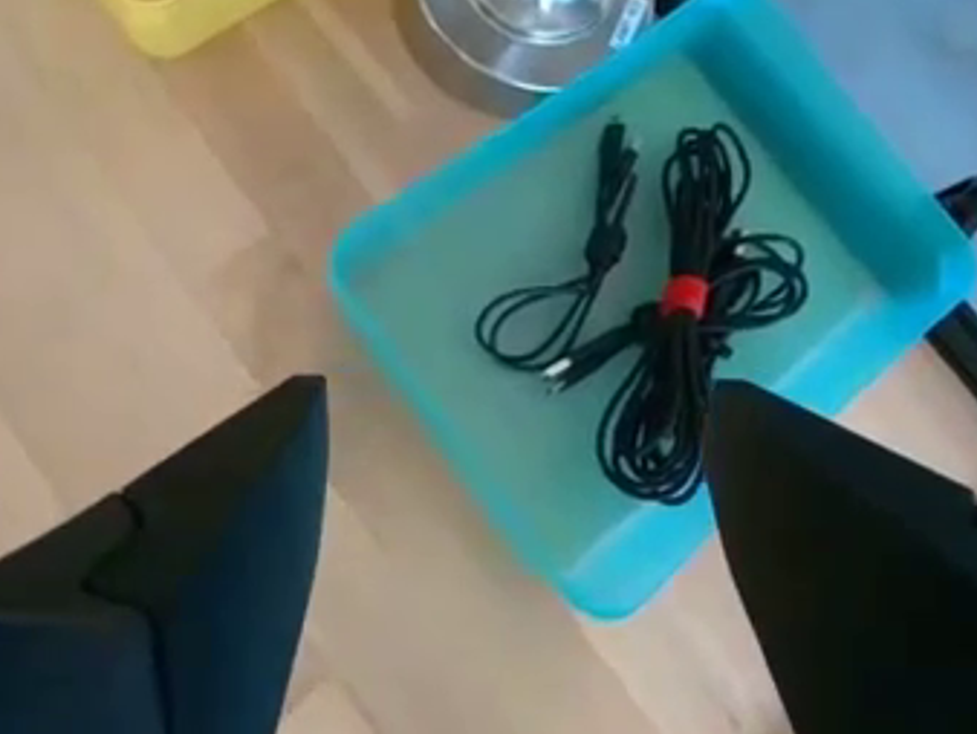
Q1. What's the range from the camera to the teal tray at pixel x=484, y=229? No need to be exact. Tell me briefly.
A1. Around 0.45 m.

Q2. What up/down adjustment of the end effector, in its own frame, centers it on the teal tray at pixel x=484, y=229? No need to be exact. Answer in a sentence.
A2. Move 0.09 m down.

